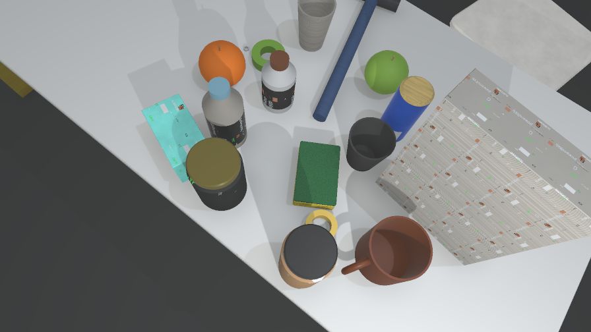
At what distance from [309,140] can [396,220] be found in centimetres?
21.1

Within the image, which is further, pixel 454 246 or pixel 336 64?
pixel 336 64

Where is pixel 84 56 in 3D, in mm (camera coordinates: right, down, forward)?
(-391, -204, 691)

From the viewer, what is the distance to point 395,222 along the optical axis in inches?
21.60

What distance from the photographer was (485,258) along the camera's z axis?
533 millimetres

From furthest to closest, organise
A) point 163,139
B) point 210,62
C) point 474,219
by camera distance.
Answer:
point 210,62, point 163,139, point 474,219

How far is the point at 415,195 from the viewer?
1.847ft

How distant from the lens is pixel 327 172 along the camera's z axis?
60.6 centimetres

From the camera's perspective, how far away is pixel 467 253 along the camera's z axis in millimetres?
562

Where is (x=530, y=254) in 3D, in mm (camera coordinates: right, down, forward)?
(385, 145, 610)

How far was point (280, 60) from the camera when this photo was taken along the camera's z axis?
57.0 centimetres

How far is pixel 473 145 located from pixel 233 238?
0.371 metres

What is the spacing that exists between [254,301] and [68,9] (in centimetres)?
109.6

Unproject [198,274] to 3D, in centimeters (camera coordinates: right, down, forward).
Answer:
(-36.9, 41.4, 142.2)

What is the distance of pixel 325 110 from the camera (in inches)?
25.81

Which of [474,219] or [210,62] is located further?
[210,62]

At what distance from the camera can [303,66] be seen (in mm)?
715

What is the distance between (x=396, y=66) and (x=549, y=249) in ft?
1.299

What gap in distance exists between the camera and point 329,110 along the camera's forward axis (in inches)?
26.23

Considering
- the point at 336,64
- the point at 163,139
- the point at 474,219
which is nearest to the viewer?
the point at 474,219

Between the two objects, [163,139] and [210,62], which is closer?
[163,139]

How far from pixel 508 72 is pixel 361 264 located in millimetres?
521

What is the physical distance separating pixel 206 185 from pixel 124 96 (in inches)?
11.68
